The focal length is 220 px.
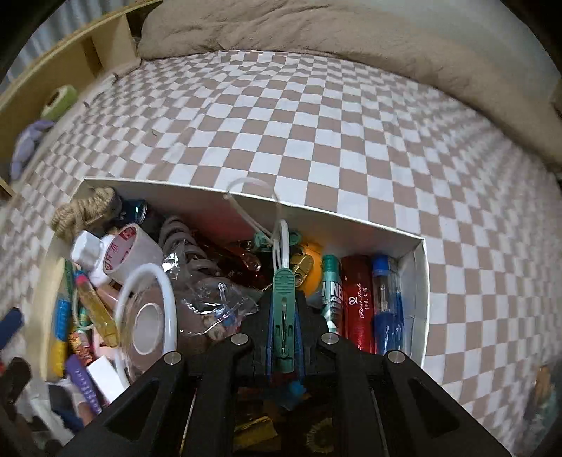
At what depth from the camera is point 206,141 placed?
298 mm

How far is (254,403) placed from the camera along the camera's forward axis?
0.10m

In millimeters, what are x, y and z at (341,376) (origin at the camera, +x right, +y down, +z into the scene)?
(19, 43, 57)

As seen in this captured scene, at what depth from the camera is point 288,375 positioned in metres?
0.09

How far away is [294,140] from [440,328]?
0.32 meters

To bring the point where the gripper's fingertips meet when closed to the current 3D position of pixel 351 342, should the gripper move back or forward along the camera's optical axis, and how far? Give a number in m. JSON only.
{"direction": "back", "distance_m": 0.056}

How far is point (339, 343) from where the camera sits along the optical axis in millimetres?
72

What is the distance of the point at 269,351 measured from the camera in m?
0.07

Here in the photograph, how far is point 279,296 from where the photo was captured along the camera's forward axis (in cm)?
10.2

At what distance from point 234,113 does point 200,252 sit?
0.30 metres

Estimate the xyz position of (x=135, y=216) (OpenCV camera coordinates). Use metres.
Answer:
(-0.128, -0.022, 0.155)

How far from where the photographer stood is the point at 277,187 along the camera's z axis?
0.26 m

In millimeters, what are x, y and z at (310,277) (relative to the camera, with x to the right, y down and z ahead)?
(17, 23, 136)

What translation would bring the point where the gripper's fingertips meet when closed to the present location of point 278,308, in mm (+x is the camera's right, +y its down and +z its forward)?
(-4, -5, -30)

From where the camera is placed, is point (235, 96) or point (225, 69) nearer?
point (235, 96)

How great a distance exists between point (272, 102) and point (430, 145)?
12.10 inches

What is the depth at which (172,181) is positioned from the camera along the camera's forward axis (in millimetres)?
268

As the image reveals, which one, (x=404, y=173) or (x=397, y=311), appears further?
(x=404, y=173)

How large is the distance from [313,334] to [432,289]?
8.31 inches

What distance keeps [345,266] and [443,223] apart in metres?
0.21

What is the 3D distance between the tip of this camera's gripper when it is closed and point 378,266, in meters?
0.07

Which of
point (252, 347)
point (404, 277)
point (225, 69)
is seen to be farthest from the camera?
point (225, 69)

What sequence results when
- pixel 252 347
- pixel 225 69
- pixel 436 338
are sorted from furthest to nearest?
pixel 225 69, pixel 436 338, pixel 252 347

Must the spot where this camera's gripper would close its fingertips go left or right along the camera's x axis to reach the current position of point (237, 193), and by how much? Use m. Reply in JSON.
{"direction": "left", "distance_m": 0.028}

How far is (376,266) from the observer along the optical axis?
0.14 metres

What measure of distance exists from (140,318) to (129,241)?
0.212 ft
